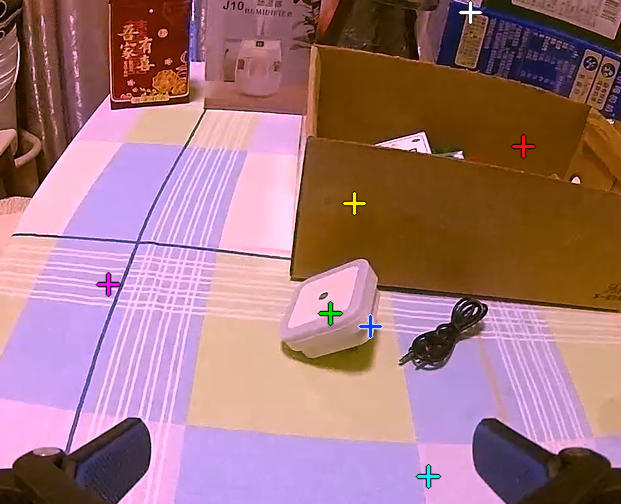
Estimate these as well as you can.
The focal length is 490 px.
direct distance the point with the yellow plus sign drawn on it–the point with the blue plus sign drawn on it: 8.9cm.
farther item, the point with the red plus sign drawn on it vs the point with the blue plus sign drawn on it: The point with the red plus sign drawn on it.
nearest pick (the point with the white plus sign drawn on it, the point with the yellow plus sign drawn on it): The point with the yellow plus sign drawn on it.
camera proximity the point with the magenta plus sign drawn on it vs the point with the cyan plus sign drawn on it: The point with the cyan plus sign drawn on it.
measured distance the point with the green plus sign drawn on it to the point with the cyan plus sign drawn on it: 12.2cm.
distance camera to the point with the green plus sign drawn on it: 31.6cm.
